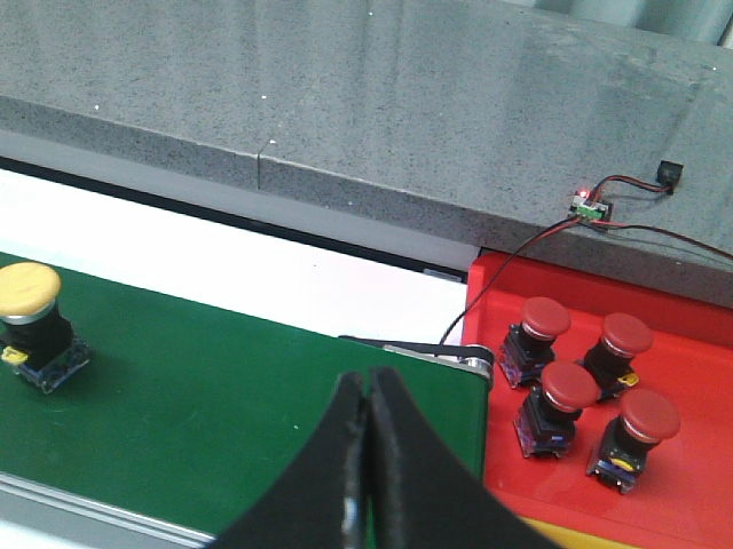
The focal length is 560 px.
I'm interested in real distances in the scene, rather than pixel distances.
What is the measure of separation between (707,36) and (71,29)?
96.4cm

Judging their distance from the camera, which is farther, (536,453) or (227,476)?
(536,453)

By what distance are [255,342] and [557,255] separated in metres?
0.28

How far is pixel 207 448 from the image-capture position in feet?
1.07

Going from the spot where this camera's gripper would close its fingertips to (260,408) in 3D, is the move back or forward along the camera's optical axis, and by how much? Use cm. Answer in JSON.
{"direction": "forward", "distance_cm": 23.4}

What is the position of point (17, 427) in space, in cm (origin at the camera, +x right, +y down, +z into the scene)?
(-19.5, 9.4, 32.2)

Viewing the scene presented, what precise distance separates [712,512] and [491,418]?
16.4cm

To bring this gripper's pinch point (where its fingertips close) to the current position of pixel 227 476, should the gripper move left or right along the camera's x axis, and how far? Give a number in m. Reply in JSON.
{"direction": "left", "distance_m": 0.079}

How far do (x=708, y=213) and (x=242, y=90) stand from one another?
0.48 m

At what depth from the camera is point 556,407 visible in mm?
384

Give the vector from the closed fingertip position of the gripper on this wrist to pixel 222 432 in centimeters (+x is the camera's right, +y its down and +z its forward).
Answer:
(-8.6, 7.0, 21.9)

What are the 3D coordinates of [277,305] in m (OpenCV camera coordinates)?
(-0.077, 0.040, 0.508)

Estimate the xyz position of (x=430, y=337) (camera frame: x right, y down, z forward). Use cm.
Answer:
(6.0, 6.8, 50.3)

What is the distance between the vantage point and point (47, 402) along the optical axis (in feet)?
1.10

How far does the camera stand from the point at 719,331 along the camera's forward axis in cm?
52.2

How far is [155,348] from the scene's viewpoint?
1.222ft

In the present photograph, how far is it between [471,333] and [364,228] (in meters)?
0.15

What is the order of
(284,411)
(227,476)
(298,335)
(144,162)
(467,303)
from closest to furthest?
(227,476) < (284,411) < (298,335) < (467,303) < (144,162)

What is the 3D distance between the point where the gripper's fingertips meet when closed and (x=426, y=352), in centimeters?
29.4

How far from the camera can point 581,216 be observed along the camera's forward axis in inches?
19.26

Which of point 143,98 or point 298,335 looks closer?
point 298,335

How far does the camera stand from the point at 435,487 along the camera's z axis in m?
0.07

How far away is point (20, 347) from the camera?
1.042 feet

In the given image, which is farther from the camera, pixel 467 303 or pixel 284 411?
pixel 467 303

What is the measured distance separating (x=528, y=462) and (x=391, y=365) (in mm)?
133

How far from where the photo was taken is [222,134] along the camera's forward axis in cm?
53.0

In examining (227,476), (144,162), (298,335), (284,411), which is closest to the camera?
(227,476)
